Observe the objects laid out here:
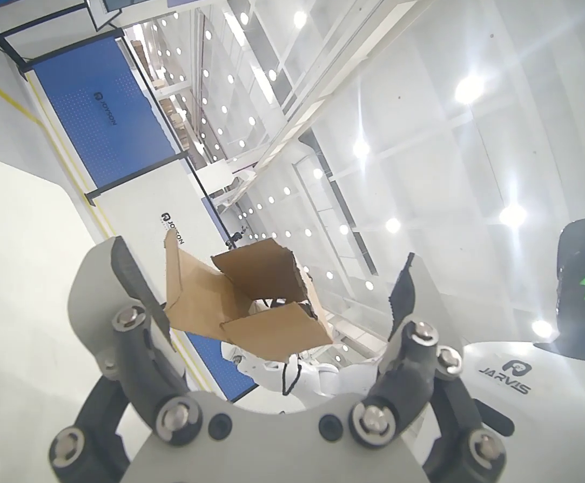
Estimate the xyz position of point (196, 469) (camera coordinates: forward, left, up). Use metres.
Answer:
(0.047, 0.019, -0.045)

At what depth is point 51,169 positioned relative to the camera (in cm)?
213.1

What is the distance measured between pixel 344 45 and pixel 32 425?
4826mm

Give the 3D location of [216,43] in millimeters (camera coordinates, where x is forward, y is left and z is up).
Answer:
(5426, 1638, 4315)

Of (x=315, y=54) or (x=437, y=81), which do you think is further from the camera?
(x=315, y=54)

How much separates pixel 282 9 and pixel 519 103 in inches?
151.46

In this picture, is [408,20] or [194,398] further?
[408,20]

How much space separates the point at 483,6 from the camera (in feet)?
8.848

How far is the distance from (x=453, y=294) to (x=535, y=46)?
3.862m

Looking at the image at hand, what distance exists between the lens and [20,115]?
1952 millimetres

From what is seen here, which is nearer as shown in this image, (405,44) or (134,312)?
(134,312)

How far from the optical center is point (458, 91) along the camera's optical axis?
3410mm

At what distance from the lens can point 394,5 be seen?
2979 millimetres

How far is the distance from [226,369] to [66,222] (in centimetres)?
316.7

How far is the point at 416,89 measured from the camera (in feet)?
12.476

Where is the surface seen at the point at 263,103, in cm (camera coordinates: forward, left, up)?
(571.2, 63.7, 307.6)

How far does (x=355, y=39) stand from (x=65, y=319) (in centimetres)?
457.1

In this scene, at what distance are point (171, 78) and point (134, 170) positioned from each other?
4.576 m

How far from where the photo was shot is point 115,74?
2.678 meters

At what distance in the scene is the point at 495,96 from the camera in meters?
3.144

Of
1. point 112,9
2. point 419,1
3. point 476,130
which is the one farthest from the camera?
point 476,130

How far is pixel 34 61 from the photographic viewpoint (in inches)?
94.33

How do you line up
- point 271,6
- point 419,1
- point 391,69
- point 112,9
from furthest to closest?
1. point 271,6
2. point 391,69
3. point 419,1
4. point 112,9
